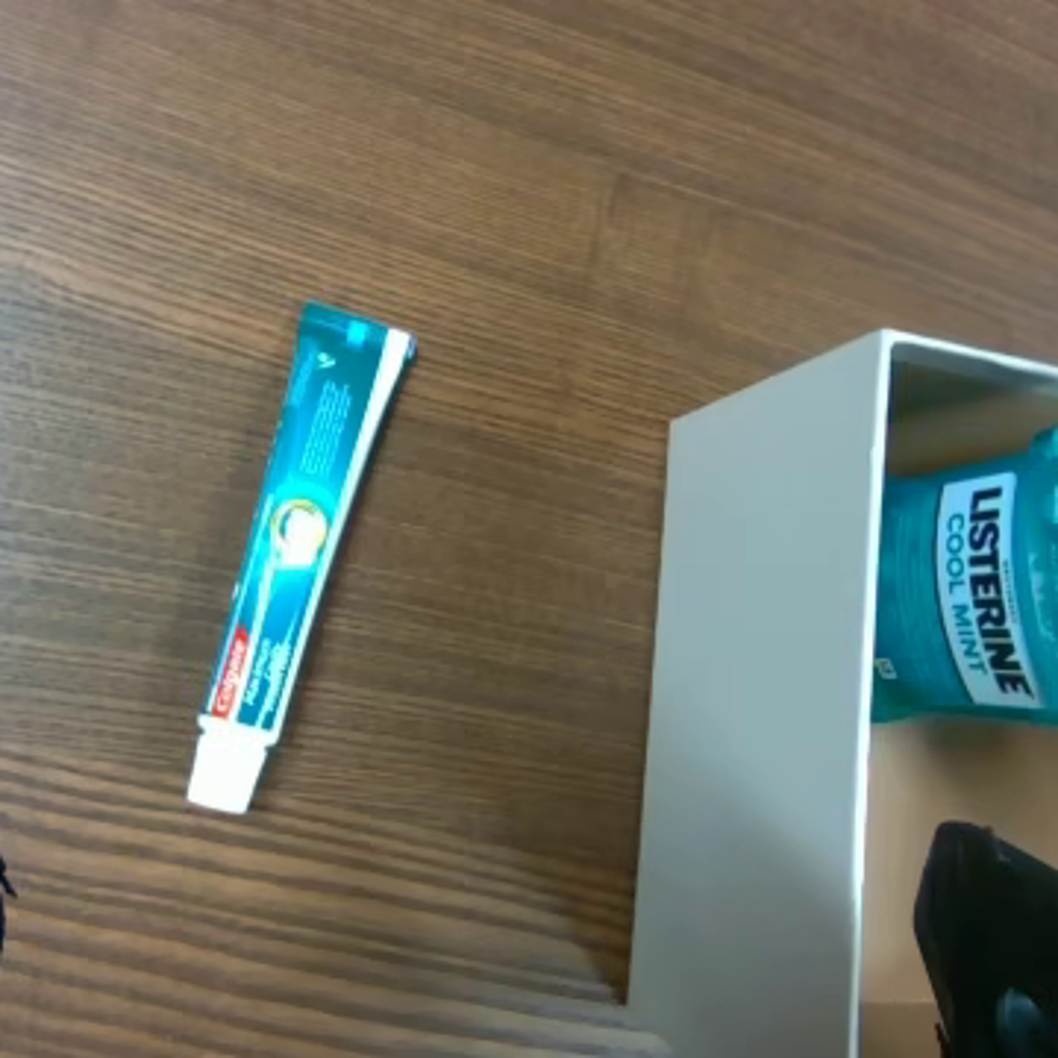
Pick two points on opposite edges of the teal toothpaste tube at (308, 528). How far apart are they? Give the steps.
Actual span ≈ 14.2 cm
Endpoints: (236, 811), (362, 319)
Span in pixels = √((362 − 236)² + (811 − 319)²) = 508 px
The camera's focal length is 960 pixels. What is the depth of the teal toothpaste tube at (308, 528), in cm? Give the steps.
Distance = focal length × actual span / span in pixels = 960 × 14.2 / 508 = 26.8 cm
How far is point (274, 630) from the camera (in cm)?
25.2
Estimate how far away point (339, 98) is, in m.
0.294
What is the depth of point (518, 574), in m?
0.293
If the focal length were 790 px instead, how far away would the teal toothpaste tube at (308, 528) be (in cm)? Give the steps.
Distance = focal length × actual span / span in pixels = 790 × 14.2 / 508 = 22.1 cm
